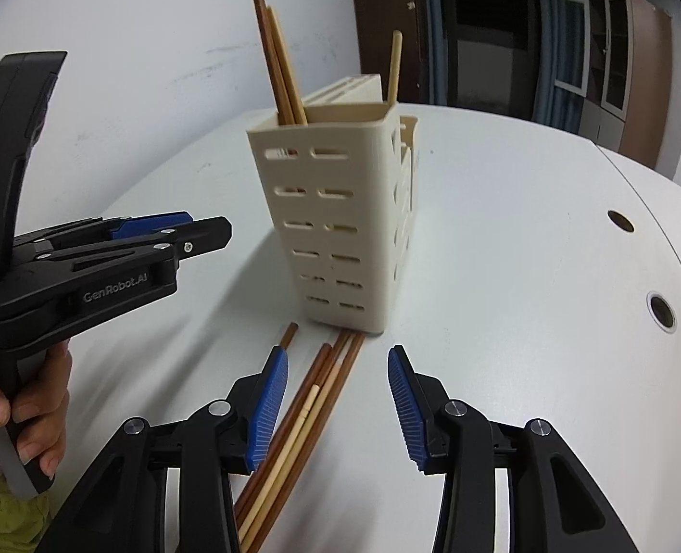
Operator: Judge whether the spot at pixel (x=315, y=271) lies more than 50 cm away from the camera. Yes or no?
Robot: No.
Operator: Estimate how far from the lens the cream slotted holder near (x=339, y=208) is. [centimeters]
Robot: The camera is 15.7 cm from the cream slotted holder near (x=339, y=208).
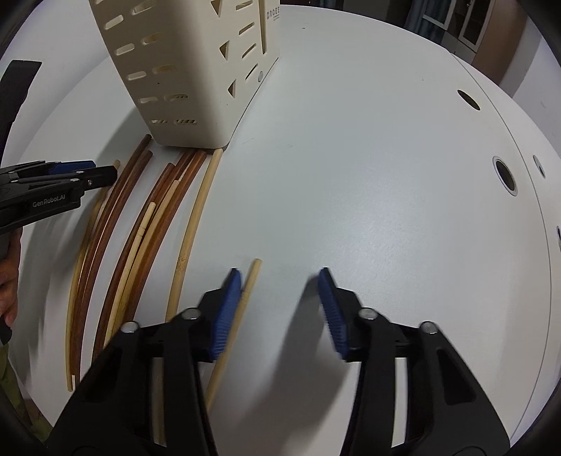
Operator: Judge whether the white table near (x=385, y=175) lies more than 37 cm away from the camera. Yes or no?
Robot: No.
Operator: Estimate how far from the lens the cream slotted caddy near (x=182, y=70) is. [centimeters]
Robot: The camera is 9.6 cm from the cream slotted caddy near (x=182, y=70).
